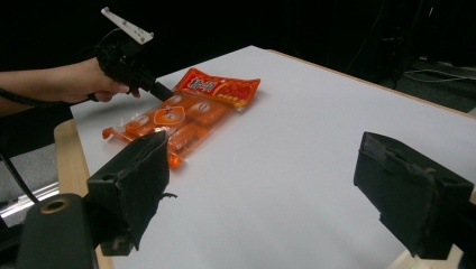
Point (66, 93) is 6.9cm above the work surface.
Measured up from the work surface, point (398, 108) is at 0.0cm.
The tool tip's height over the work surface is 16.4cm.
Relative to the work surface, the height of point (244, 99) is 1.7cm.
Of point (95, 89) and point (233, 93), point (95, 89) is higher.
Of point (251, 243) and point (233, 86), point (251, 243) is lower.
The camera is 23.8cm above the work surface.
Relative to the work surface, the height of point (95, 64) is 10.5cm.
